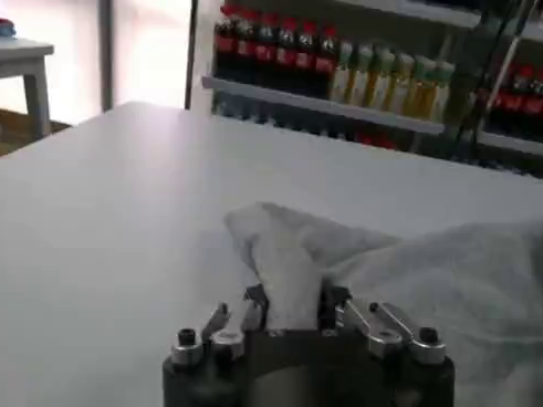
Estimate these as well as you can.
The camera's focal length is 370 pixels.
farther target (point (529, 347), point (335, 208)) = point (335, 208)
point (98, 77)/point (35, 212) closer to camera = point (35, 212)
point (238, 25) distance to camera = 122.9cm
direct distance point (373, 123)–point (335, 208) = 124.5cm
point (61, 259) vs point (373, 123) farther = point (373, 123)
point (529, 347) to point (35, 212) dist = 31.7cm
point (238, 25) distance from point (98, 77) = 110.3cm
